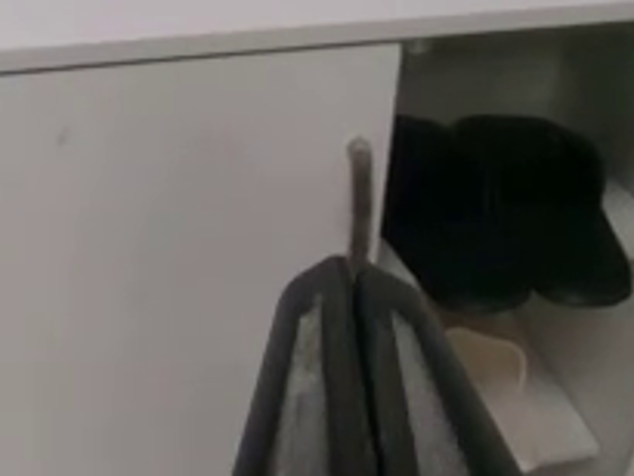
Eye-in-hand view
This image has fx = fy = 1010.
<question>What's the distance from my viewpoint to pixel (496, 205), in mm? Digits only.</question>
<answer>737</answer>
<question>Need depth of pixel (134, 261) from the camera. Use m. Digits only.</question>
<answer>0.520</answer>
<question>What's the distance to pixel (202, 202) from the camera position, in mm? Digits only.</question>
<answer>512</answer>
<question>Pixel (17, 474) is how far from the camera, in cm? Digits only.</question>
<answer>58.3</answer>
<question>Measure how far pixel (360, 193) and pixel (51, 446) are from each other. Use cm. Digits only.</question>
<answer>23.3</answer>
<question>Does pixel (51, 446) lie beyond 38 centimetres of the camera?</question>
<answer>Yes</answer>
